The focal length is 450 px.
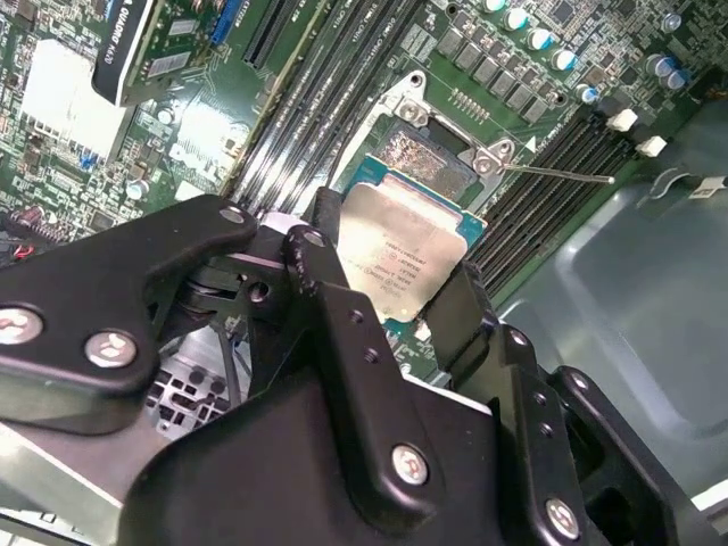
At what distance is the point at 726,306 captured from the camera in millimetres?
156

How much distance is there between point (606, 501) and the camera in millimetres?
92

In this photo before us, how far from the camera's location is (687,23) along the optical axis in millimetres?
197

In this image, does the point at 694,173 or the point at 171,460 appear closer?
the point at 171,460

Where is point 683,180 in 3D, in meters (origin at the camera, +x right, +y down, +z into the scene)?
(0.147, -0.041, 0.204)

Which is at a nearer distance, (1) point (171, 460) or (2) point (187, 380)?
(1) point (171, 460)

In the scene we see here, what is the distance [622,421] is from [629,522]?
24 mm

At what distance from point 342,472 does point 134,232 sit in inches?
2.22

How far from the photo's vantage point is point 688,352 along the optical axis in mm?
158

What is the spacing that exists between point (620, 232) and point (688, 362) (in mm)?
87

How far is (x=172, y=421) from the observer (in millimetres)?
301

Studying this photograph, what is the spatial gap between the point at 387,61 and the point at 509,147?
7.4cm

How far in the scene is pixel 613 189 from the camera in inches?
9.23

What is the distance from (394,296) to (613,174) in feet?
0.498

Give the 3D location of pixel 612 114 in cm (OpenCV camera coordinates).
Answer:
(11.1, -7.0, 19.8)

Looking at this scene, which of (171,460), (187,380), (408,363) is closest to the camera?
(171,460)

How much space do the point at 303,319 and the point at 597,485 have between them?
0.072m

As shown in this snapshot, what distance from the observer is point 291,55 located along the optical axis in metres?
0.208

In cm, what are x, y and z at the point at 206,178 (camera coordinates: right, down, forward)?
(-8.4, -5.0, 24.1)

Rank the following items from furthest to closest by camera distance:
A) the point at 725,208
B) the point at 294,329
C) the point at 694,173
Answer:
the point at 694,173 → the point at 725,208 → the point at 294,329

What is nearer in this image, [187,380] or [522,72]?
[522,72]

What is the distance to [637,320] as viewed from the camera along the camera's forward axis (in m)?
0.186

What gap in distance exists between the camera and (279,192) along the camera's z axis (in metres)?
0.242
